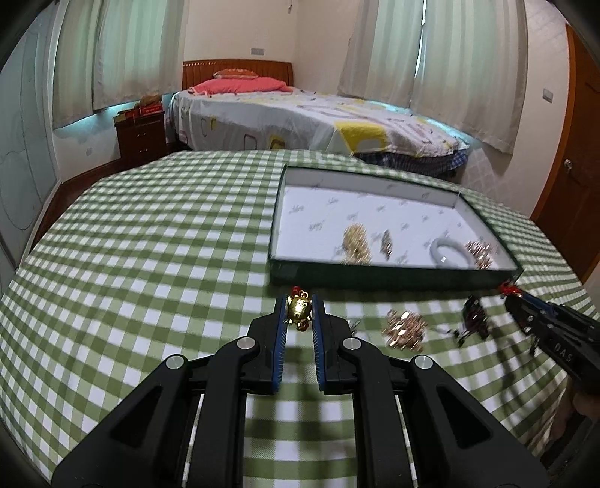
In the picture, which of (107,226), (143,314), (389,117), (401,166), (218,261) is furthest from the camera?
(389,117)

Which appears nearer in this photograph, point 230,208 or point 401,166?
point 230,208

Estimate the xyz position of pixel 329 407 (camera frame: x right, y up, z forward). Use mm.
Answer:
(20, -111, 125)

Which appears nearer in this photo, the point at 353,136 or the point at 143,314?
the point at 143,314

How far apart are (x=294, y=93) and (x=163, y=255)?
2254 mm

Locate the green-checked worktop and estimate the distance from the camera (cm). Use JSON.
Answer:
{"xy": [149, 262], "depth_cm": 20.8}

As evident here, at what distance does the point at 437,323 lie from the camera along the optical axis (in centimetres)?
18.3

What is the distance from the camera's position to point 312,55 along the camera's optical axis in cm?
205.2

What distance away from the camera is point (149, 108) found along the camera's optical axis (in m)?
1.426

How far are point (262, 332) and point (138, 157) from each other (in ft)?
7.167

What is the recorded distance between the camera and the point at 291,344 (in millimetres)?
163

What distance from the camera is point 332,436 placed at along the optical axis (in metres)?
0.108

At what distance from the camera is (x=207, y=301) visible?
184 millimetres

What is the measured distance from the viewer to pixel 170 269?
0.677 ft

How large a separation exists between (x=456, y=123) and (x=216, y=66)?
2301mm

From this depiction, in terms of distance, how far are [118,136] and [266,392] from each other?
7.128 feet

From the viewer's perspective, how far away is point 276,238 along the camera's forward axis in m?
0.232

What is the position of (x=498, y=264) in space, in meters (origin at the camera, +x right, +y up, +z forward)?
(0.300, -0.034, 0.254)
